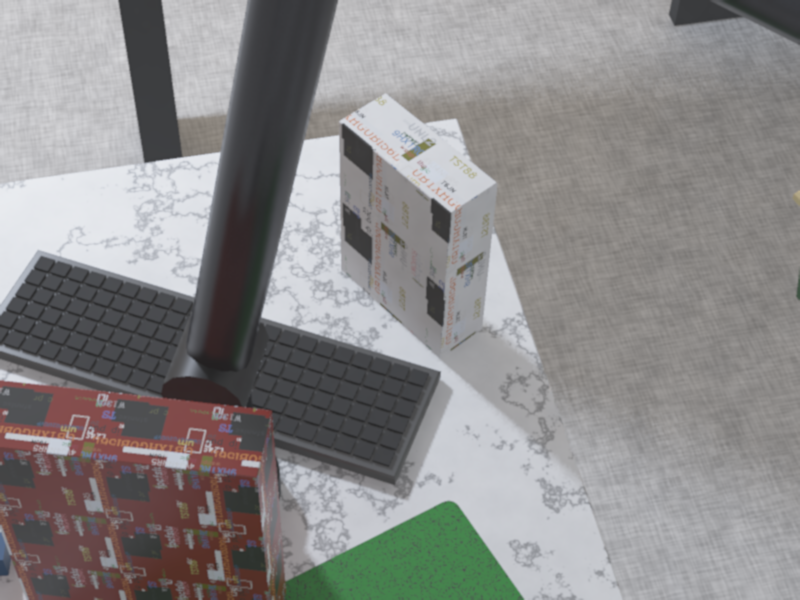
| the box at pixel (415, 223) depth estimate | 1.36 meters |
| the spot at pixel (10, 584) depth estimate | 1.30 meters |
| the keyboard at pixel (142, 335) depth estimate | 1.46 meters |
| the spot at pixel (666, 117) depth estimate | 2.80 meters |
| the spot at pixel (442, 353) depth estimate | 1.46 meters |
